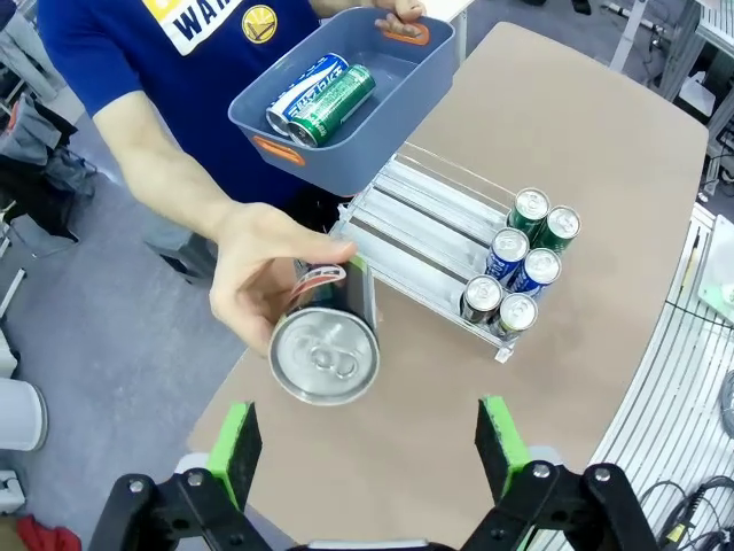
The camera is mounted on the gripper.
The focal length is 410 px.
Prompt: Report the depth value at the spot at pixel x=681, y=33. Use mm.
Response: around 1332 millimetres

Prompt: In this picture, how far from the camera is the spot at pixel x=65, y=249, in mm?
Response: around 2013 millimetres

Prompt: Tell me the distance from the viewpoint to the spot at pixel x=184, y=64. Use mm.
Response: around 484 millimetres

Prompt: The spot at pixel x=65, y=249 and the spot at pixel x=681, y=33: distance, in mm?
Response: around 3619 millimetres

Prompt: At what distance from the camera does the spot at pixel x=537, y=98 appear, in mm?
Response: around 766 millimetres

